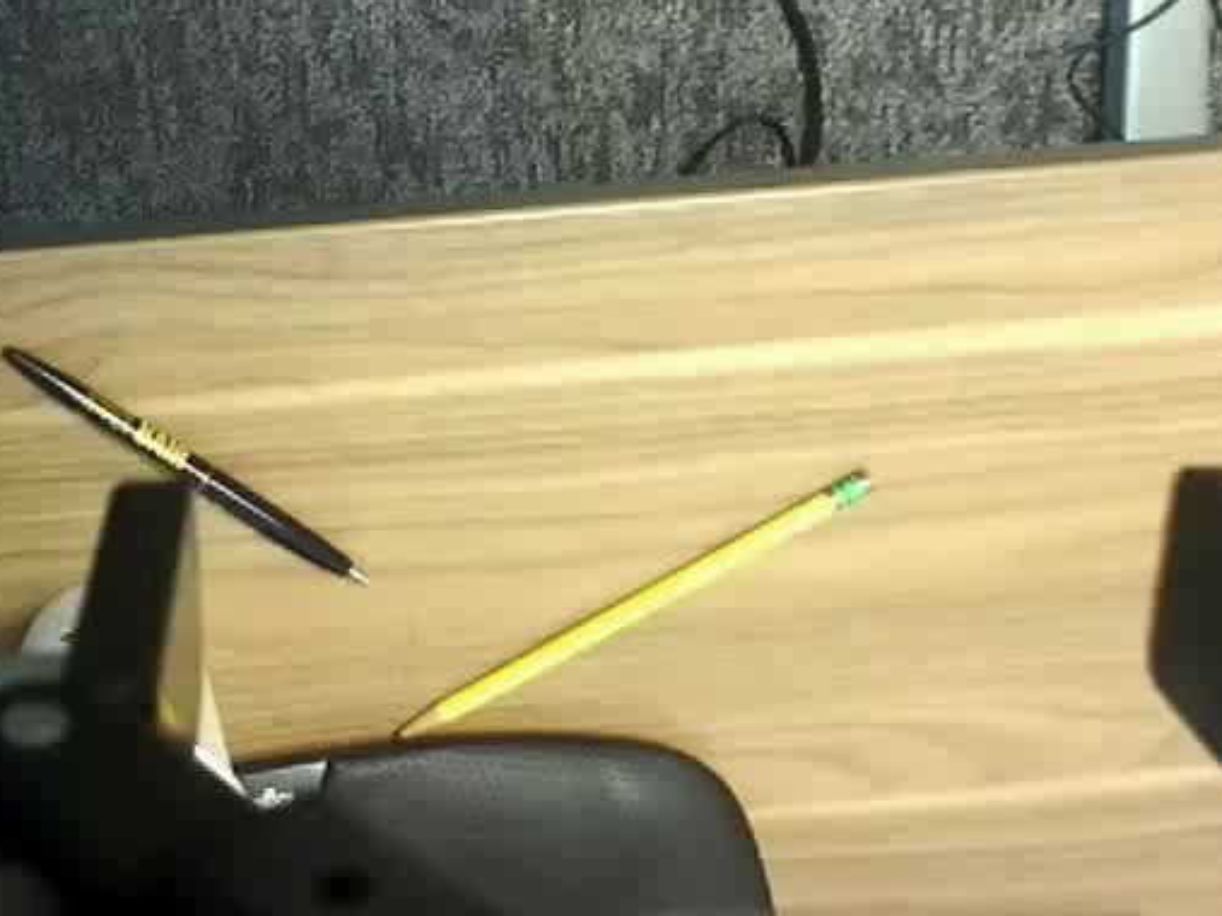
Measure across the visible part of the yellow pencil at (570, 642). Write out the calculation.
Actual size: about 17.5 cm
Edges: (400, 736), (867, 480)
Apparent size = sqrt((867 - 400)^2 + (736 - 480)^2) = 533 px
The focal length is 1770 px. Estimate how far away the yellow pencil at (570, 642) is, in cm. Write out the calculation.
Distance from the camera = focal length * actual size / apparent size = 1770 * 17.5 / 533 = 58.1 cm
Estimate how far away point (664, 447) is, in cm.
56.4
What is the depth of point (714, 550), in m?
0.577
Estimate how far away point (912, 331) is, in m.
0.556
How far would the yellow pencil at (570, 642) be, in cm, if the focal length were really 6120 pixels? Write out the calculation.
Distance from the camera = focal length * actual size / apparent size = 6120 * 17.5 / 533 = 200.9 cm
